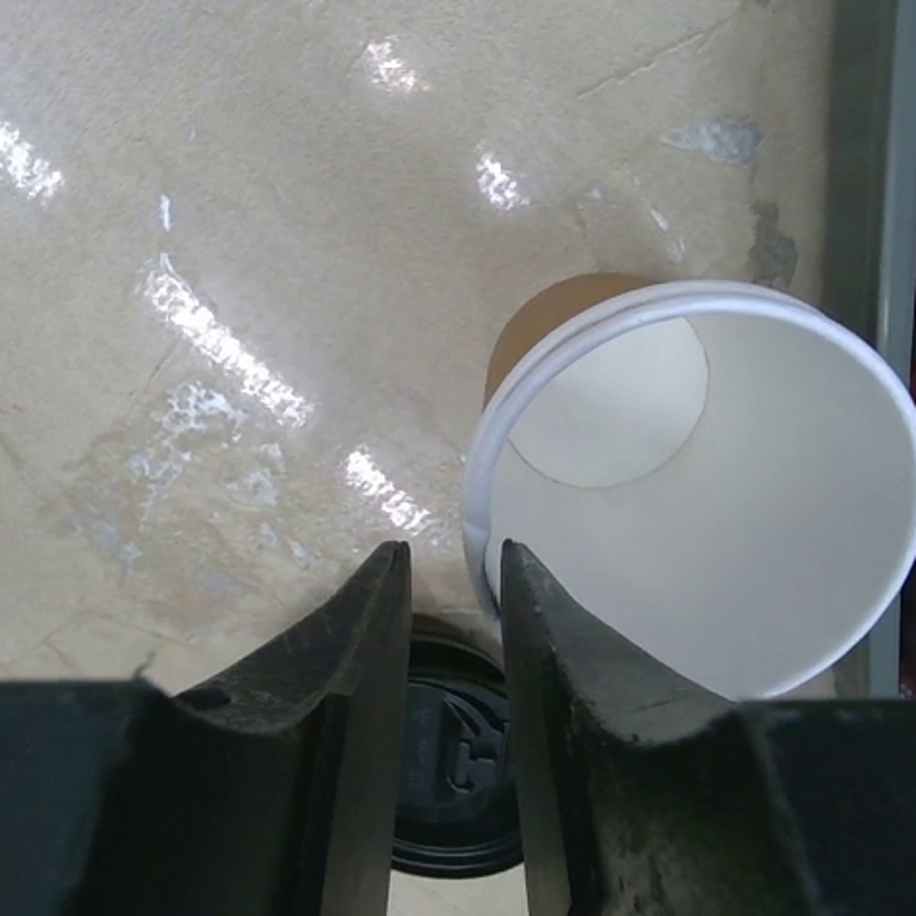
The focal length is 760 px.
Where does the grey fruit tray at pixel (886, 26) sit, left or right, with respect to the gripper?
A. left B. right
B. right
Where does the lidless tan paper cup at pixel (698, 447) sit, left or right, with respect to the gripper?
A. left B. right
B. right
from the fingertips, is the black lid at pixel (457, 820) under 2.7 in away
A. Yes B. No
B. No
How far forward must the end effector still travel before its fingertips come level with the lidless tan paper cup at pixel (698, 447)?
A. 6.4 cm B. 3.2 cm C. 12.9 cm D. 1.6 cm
A. 6.4 cm
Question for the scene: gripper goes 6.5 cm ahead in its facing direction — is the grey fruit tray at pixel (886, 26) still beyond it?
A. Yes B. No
A. Yes
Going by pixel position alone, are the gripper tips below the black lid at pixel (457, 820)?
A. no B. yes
A. no
